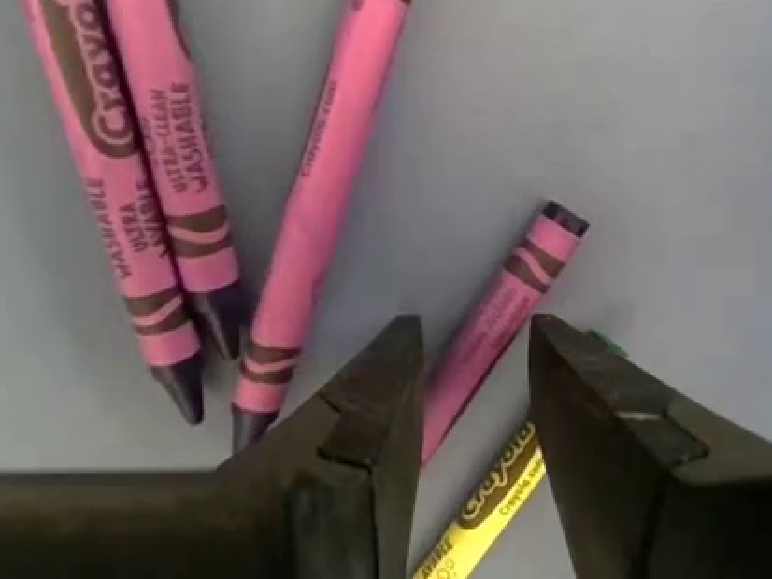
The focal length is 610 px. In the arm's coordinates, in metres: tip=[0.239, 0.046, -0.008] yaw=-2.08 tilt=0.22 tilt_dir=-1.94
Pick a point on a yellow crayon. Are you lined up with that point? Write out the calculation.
Yellow crayon: pixel (481, 508)
Where the gripper would land: (483, 345)
Gap right in the image ≈ 0.001 m
Gap up in the image ≈ -0.036 m
Image right, in the arm's axes = (cos(yaw), sin(yaw)) = (cos(-2.08), sin(-2.08)) = (-0.487, -0.873)
Image up, in the arm's axes = (-sin(yaw), cos(yaw)) = (0.873, -0.487)
Move = gap right · image right + gap up · image up = 0.001 · (-0.487, -0.873) + (-0.036) · (0.873, -0.487) = (-0.032, 0.017) m
Target = tip + move = (0.239, 0.046) + (-0.032, 0.017) = (0.207, 0.063) m
Length of the move = √((-0.032)² + 0.017²) = 0.036 m
Lined up (within 0.02 m)? 0.036 ≥ 0.02, so no
